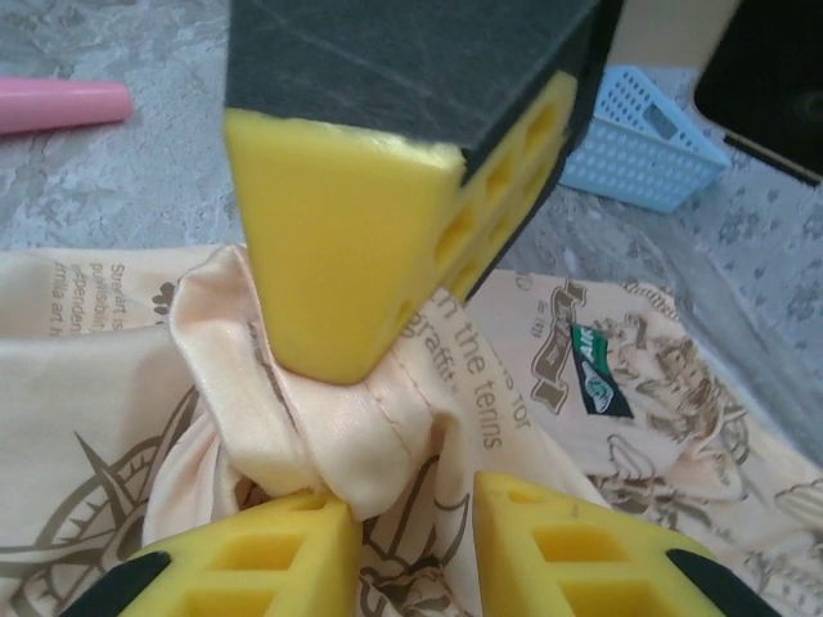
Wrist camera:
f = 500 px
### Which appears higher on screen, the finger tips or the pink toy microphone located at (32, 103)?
The pink toy microphone located at (32, 103).

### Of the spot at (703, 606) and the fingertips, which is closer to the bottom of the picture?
The spot at (703, 606).

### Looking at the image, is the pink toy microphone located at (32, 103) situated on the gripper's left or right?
Left.

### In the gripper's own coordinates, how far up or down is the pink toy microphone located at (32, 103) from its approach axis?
58 mm up.

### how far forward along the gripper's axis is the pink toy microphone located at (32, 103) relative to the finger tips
212 mm.

